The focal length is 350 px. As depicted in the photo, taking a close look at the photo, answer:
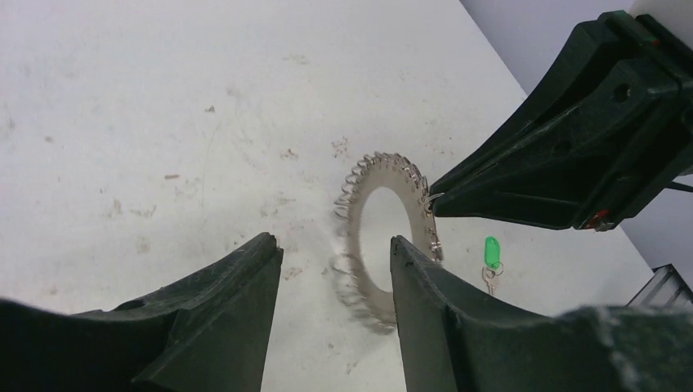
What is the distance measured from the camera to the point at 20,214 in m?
0.259

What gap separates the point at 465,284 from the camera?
0.301ft

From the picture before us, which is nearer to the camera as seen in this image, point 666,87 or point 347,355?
point 666,87

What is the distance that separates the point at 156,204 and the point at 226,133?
0.106 meters

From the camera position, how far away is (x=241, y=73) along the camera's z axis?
41.8 centimetres

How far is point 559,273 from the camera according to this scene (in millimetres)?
507

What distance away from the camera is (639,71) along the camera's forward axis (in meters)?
0.140

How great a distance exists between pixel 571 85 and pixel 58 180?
0.359m

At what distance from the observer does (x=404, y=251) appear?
0.397 ft

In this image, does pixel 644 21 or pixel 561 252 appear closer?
pixel 644 21

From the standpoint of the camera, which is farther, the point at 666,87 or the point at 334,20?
the point at 334,20

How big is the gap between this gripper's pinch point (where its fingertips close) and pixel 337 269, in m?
0.210

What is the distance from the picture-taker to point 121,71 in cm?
35.0

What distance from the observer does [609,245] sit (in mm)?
603

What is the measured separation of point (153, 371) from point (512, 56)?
922 mm

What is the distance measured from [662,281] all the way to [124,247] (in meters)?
0.825

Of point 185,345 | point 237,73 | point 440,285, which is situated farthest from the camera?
point 237,73

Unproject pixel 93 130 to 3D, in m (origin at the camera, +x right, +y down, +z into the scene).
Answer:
(-0.223, -0.062, 0.311)

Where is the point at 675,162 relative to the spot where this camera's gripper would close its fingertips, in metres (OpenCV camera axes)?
(0.152, -0.034, 0.006)

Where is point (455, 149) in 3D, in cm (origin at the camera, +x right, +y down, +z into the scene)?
(16.8, -7.7, 53.5)

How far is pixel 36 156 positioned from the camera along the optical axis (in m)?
0.282

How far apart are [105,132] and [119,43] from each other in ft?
0.379

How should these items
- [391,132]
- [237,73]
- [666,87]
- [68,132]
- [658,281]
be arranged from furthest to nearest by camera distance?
[658,281] → [391,132] → [237,73] → [68,132] → [666,87]

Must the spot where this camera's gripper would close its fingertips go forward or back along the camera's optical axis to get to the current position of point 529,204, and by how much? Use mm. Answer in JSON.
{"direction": "forward", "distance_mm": 55}

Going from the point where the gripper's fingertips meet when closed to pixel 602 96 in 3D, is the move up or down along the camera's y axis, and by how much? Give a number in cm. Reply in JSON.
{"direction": "up", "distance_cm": 6.2}

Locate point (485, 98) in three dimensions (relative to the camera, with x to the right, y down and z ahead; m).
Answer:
(0.261, -0.188, 0.650)

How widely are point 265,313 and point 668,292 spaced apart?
782 millimetres
